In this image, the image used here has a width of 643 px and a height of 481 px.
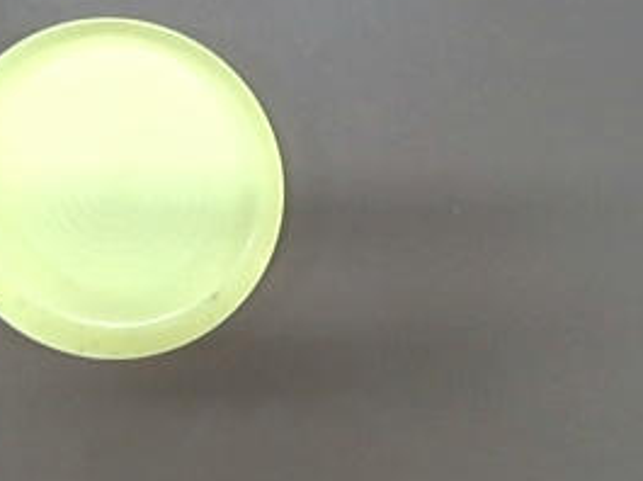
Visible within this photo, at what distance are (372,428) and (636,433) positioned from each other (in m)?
0.154

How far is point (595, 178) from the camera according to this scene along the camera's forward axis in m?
0.535

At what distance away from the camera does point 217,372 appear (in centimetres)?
53.8

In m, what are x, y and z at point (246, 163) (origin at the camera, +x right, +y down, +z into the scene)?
(-0.041, -0.042, 0.510)

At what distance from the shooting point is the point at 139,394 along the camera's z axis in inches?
21.13

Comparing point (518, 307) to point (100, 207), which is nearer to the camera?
point (100, 207)

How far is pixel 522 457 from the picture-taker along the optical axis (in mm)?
565

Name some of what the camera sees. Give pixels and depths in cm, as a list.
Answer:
- yellow plate (112, 188): 50.7 cm

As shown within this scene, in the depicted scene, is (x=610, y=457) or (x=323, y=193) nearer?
(x=323, y=193)

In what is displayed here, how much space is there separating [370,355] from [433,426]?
0.187 ft

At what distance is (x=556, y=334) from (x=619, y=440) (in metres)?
0.077

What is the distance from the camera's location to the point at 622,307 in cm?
55.1

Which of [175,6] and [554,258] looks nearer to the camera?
[175,6]

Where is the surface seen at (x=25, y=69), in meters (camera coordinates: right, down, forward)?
(-0.158, -0.091, 0.486)

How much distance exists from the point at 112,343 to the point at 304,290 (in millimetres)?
111

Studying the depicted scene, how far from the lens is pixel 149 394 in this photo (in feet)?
1.763

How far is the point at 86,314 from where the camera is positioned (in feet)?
1.702

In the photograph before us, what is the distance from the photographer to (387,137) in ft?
1.703
